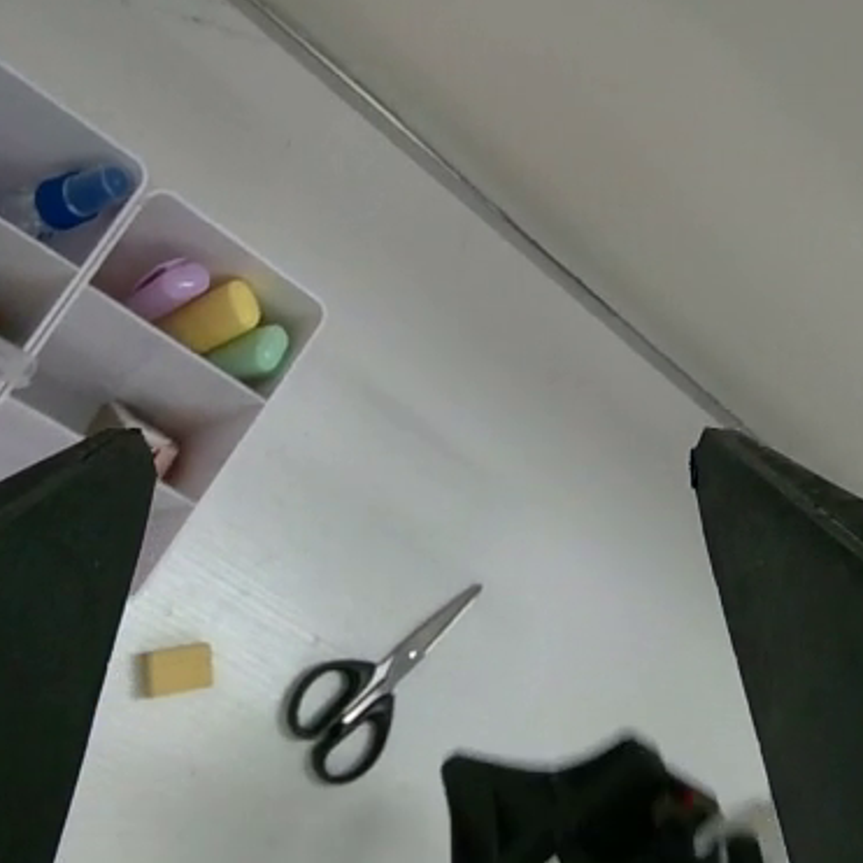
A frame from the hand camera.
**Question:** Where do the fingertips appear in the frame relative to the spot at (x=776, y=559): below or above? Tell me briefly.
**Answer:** In the frame, the fingertips are above the spot at (x=776, y=559).

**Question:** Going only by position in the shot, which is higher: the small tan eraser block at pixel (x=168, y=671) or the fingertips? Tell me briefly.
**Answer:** In the shot, the fingertips appear higher than the small tan eraser block at pixel (x=168, y=671).

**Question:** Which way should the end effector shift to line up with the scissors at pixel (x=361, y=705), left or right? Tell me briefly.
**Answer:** Left, no doubt.

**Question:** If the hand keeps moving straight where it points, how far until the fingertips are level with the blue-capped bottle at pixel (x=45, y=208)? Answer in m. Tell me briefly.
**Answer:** 0.210 meters ahead.

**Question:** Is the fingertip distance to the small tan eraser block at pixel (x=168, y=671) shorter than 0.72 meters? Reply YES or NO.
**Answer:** YES

